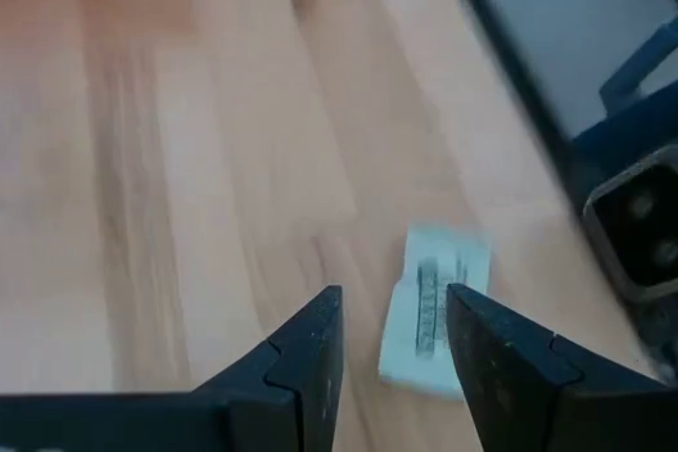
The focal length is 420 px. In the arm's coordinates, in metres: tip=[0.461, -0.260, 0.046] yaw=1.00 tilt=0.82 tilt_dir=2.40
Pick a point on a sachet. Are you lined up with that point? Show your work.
Sachet: pixel (433, 304)
Where the gripper would land, going straight down: (360, 332)
Error right in the picture ≈ 0.028 m
Error up in the picture ≈ 0.011 m
Picture right, in the arm's axes = (cos(yaw), sin(yaw)) = (cos(1.00), sin(1.00)) = (0.540, 0.841)
Picture up, in the arm's axes = (-sin(yaw), cos(yaw)) = (-0.841, 0.540)
Move = error right × picture right + error up × picture up = 0.028 × (0.540, 0.841) + 0.011 × (-0.841, 0.540) = (0.006, 0.029) m
Target = tip + move = (0.461, -0.260) + (0.006, 0.029) = (0.467, -0.231) m
Distance to move = √(0.006² + 0.029²) = 0.030 m
Lined up (within 0.02 m)? 0.030 ≥ 0.02, so no
